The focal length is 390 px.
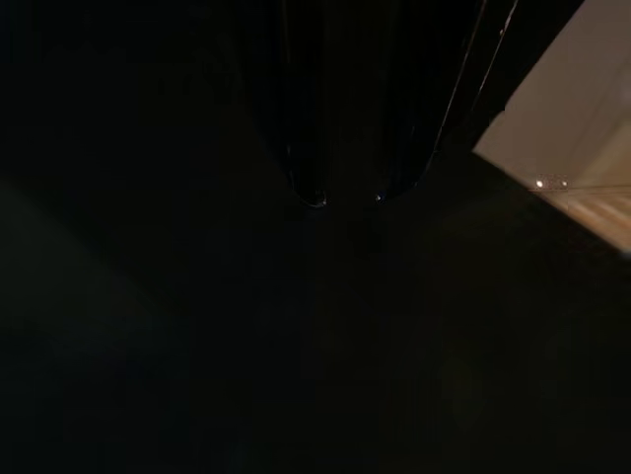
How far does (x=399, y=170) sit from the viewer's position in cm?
9.4

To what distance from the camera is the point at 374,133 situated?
91 millimetres
